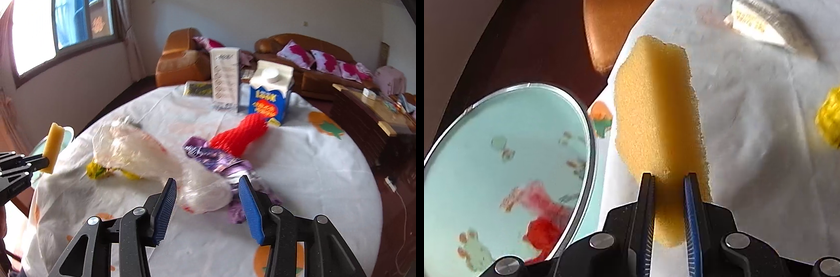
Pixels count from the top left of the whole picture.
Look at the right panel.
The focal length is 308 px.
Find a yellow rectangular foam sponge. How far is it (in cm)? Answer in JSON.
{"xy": [660, 113], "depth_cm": 12.3}
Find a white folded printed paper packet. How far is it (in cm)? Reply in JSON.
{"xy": [772, 25], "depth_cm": 21.7}
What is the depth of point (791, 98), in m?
0.193
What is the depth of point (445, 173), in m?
0.265
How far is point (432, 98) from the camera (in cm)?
115.3
